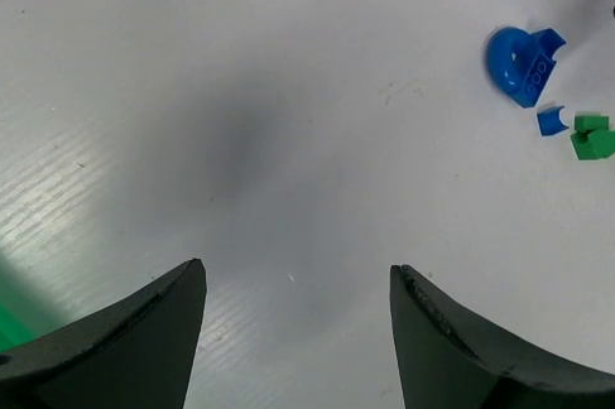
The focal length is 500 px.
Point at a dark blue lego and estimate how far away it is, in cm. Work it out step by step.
Location: (520, 62)
Opposite edges: (489, 44), (549, 74)
Size in pixels = √((549 − 489)² + (74 − 44)²) = 67 px
True size ≈ 4.3 cm
Depth = focal length × true size / size in pixels = 500 × 4.3 / 67 = 32.1 cm
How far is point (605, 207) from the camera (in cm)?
35.6
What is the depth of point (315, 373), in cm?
28.8
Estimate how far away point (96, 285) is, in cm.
24.3
